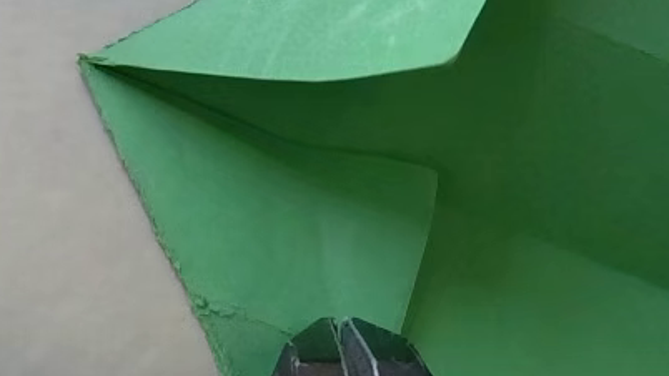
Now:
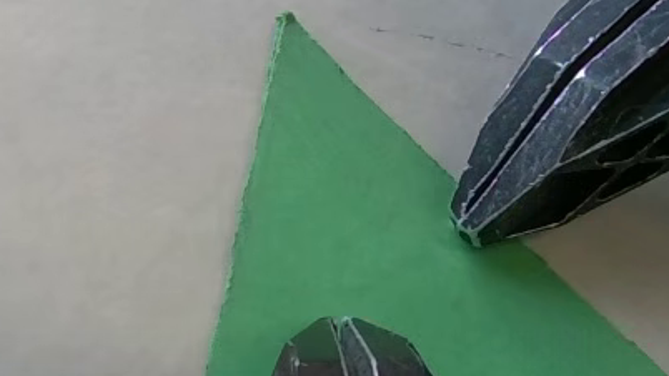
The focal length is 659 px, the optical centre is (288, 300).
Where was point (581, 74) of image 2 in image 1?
moved
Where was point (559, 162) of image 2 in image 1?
moved
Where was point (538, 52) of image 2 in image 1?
moved
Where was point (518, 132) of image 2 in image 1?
moved
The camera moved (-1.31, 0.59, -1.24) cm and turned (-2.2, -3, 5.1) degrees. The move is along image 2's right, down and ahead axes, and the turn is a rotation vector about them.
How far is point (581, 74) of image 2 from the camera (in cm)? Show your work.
Same point in image 1: it moved, so can't triangulate
Depth by eye ≈ 10.0 cm
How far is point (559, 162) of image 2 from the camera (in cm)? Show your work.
Same point in image 1: it moved, so can't triangulate
Depth by eye ≈ 10.1 cm
